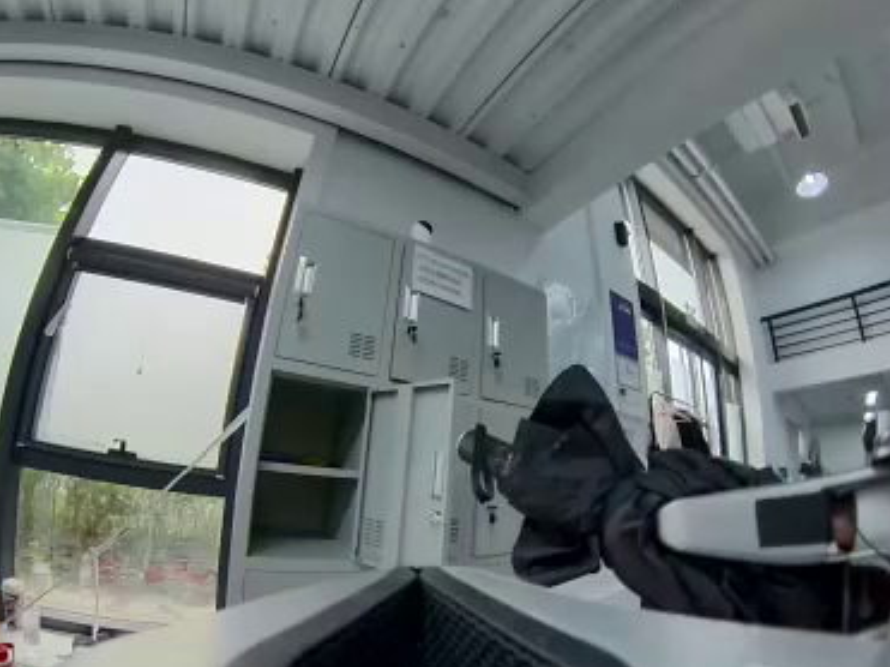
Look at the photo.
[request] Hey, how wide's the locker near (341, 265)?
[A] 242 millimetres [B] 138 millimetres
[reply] A
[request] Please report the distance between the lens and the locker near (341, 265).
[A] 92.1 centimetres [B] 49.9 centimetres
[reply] A
